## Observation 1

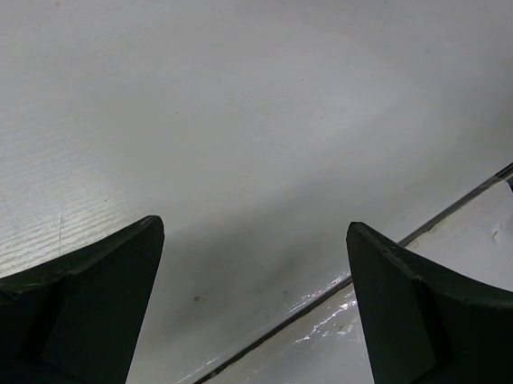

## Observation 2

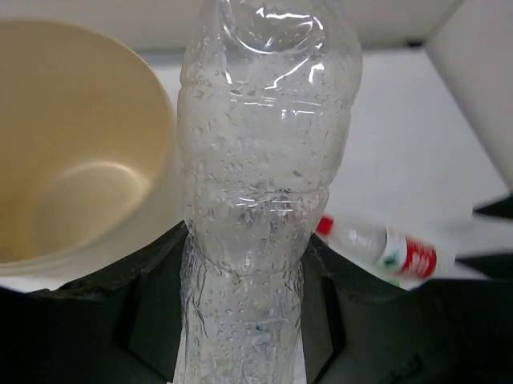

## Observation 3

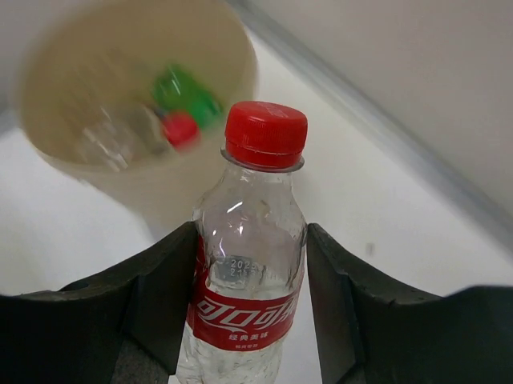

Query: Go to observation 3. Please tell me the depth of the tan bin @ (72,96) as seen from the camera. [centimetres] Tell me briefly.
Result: 37.5 centimetres or so.
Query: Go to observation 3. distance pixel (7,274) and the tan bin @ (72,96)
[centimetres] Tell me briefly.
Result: Best guess: 30.7 centimetres.
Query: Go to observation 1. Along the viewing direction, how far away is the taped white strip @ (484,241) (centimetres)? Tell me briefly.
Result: 30.9 centimetres from the camera.
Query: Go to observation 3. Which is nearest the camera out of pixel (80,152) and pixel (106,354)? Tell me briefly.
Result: That would be pixel (106,354).
